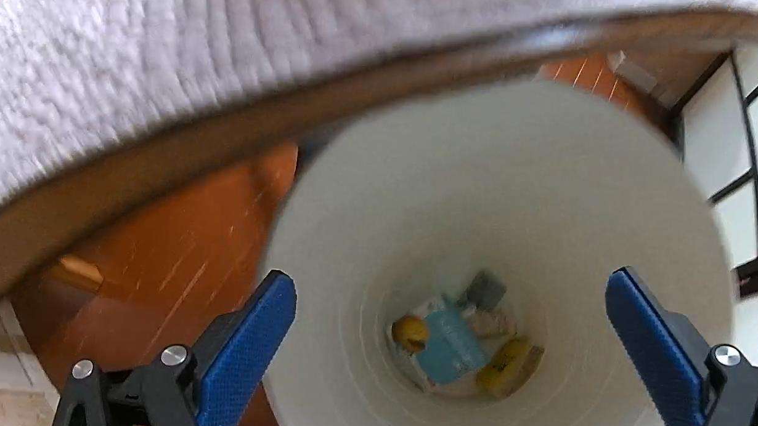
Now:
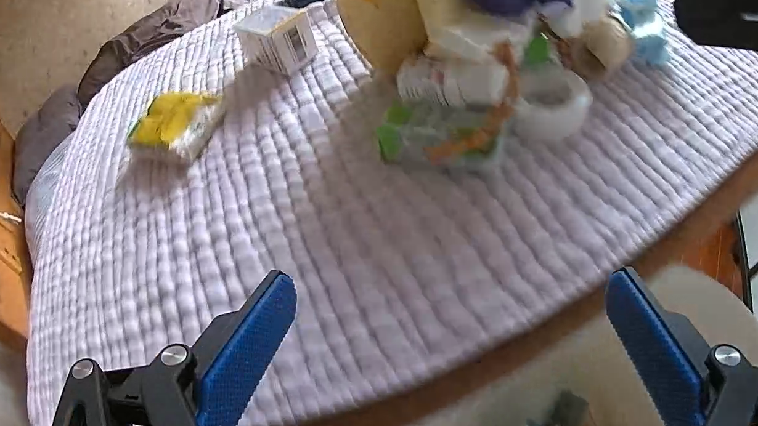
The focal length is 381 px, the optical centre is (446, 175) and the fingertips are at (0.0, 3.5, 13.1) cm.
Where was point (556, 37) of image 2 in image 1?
out of view
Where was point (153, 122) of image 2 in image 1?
out of view
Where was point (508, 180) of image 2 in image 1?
out of view
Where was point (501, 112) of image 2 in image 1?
out of view
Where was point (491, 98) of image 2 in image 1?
out of view
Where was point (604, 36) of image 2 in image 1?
out of view
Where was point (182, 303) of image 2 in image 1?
[79, 28]
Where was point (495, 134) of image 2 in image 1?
out of view
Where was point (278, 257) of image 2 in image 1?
out of view
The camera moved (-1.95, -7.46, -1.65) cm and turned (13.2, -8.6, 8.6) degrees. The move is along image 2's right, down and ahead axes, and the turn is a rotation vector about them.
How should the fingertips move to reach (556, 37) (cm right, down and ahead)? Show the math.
Same point in image 1: out of view, so can't triangulate
Estimated depth ≈ 20.7 cm
Right of the camera ≈ 6.5 cm
Down from the camera ≈ -8.1 cm
Offset = (right, down, depth) − fingertips = (6.5, -8.1, 20.7) − (0.0, 3.5, 13.1) = (6.5, -11.6, 7.6) cm
Is that point where the fingertips would close? no
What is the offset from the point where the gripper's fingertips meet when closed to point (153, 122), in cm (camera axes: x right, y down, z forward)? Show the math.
Same point in image 1: out of view, so can't triangulate
Estimated depth ≈ 20.3 cm
Right of the camera ≈ -20.2 cm
Down from the camera ≈ -3.7 cm
Offset = (right, down, depth) − fingertips = (-20.2, -3.7, 20.3) − (0.0, 3.5, 13.1) = (-20.2, -7.2, 7.2) cm
Is that point where the fingertips would close? no
